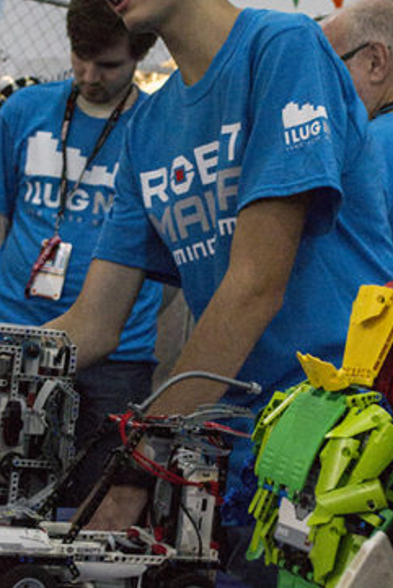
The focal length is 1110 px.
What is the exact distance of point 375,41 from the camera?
292cm

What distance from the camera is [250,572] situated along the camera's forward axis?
2067 mm

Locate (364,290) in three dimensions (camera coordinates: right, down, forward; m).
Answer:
(0.22, 0.00, 1.46)

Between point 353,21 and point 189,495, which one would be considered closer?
point 189,495

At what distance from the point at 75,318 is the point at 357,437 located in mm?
1057

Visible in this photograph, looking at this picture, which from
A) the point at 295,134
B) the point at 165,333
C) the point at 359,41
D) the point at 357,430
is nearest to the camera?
the point at 357,430

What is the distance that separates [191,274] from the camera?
211 centimetres

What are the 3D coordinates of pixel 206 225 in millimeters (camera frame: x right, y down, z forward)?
(18, -125, 2022)

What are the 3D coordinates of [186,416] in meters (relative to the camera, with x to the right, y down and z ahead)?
(-0.02, 0.20, 1.80)

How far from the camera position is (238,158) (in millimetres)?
1923

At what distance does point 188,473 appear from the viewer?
1.83 metres

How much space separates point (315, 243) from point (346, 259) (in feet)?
0.23

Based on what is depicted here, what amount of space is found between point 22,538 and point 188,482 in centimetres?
29

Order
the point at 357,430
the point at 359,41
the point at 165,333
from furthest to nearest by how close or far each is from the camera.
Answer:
the point at 165,333, the point at 359,41, the point at 357,430

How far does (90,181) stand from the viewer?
10.0 ft

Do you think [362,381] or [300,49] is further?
[300,49]

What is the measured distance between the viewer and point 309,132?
1.79 metres

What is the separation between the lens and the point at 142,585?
1802mm

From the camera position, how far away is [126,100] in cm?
311

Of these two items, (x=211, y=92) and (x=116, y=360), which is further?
(x=116, y=360)

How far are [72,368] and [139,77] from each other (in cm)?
364

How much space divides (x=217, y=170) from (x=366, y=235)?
11.4 inches

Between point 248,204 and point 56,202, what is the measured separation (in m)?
1.40
